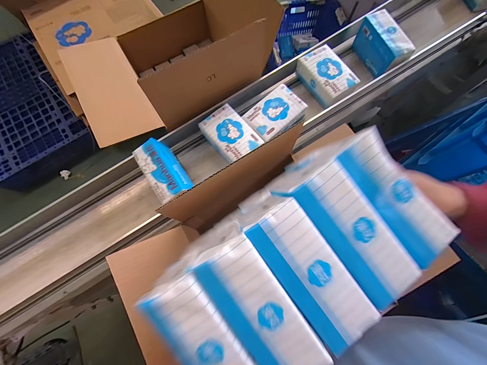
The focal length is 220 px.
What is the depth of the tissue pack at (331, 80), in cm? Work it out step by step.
Endpoints: (307, 53), (344, 97)
True size ~ 14.4 cm
Size in the image = sqrt((344 - 307)**2 + (97 - 53)**2) = 57 px
Distance from the camera = focal length * true size / size in the image = 220 * 14.4 / 57 = 55.6 cm
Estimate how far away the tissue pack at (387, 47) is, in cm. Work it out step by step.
Endpoints: (364, 17), (398, 64)
True size ~ 14.4 cm
Size in the image = sqrt((398 - 364)**2 + (64 - 17)**2) = 58 px
Distance from the camera = focal length * true size / size in the image = 220 * 14.4 / 58 = 54.6 cm
